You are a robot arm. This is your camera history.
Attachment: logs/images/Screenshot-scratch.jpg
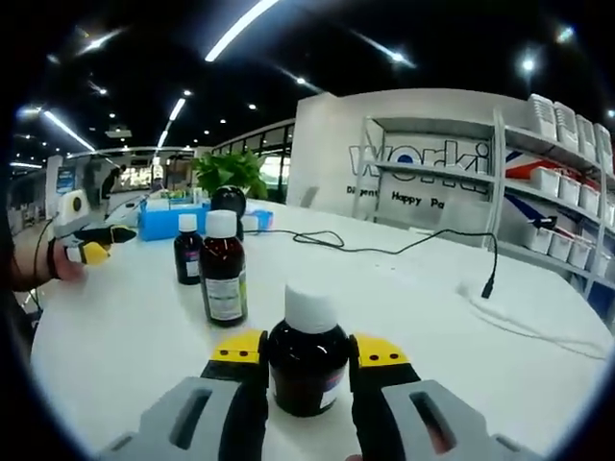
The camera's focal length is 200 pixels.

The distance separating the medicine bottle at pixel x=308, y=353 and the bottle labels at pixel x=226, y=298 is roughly 0.119 metres.
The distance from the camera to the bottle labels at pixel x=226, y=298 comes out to 0.172 metres.
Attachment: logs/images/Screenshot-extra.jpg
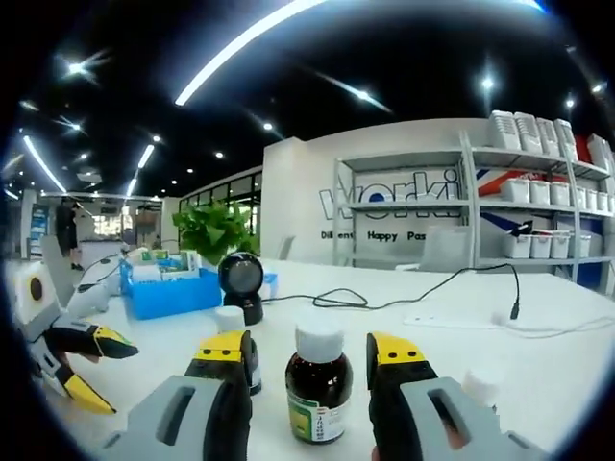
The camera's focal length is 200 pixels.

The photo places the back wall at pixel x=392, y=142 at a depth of 2.460 metres.
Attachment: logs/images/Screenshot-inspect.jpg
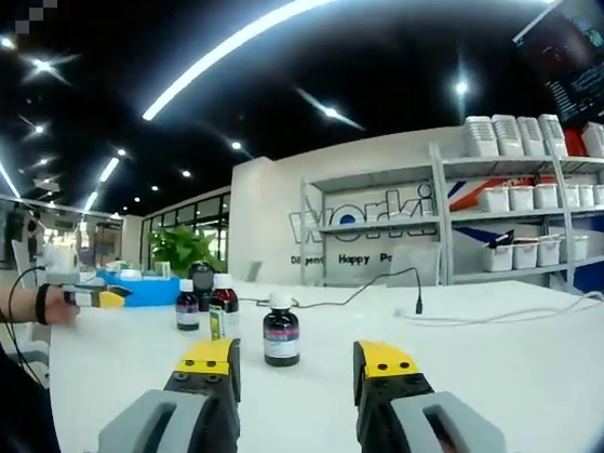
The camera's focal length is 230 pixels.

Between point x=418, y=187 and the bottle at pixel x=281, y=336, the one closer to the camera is the bottle at pixel x=281, y=336.
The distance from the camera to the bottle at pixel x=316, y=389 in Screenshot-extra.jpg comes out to 0.101 metres.
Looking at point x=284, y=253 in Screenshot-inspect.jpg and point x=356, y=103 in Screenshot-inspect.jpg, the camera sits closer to point x=356, y=103 in Screenshot-inspect.jpg.
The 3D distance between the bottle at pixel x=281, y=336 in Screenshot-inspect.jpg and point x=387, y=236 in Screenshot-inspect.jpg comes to 2.584 metres.
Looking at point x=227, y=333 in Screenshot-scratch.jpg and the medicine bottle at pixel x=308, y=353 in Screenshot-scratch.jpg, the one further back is point x=227, y=333 in Screenshot-scratch.jpg.
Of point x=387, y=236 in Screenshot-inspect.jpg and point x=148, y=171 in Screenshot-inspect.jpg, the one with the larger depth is point x=148, y=171 in Screenshot-inspect.jpg.
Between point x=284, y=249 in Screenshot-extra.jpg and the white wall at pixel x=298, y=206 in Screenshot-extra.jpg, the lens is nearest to point x=284, y=249 in Screenshot-extra.jpg.
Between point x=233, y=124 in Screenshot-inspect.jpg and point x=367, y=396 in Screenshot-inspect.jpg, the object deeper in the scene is point x=233, y=124 in Screenshot-inspect.jpg.
